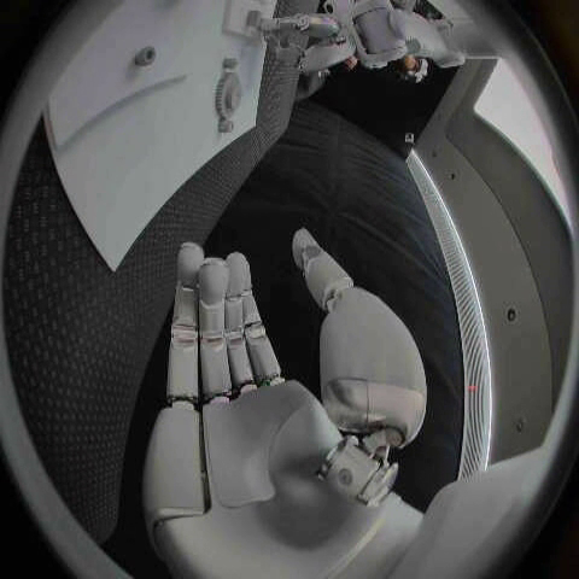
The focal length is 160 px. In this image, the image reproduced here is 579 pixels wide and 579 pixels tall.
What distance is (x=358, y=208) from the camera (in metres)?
1.169

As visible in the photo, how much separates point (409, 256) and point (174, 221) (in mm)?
1512

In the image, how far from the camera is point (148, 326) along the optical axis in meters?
0.190

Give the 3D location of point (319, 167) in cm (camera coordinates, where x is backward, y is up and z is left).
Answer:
(-129.3, 87.4, -30.0)

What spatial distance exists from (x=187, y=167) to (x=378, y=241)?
1.214 meters

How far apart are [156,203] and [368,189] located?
167.6 cm

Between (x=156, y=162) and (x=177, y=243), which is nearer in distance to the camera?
(x=156, y=162)

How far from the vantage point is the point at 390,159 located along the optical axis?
1.994 m

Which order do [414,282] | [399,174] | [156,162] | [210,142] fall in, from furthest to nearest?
[399,174] > [414,282] > [210,142] > [156,162]

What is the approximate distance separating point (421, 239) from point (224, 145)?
6.010 ft

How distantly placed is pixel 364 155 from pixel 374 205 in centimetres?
99.3

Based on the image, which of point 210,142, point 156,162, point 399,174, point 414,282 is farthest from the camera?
point 399,174

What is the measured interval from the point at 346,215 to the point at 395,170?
1685 mm

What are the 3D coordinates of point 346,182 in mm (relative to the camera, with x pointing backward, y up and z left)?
(-1289, 762, -550)

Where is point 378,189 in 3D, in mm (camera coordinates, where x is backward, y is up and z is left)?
(-1406, 814, -955)

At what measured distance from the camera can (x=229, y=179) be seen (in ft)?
1.062

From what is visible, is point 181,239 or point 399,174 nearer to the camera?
point 181,239

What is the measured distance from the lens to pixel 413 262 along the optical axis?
3.593ft

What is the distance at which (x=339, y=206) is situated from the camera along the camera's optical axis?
1.115 m

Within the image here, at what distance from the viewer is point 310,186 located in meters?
1.141

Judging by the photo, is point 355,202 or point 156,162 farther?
point 355,202

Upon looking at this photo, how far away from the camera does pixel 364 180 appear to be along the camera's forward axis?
4.620 ft

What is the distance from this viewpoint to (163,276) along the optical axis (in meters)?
0.203
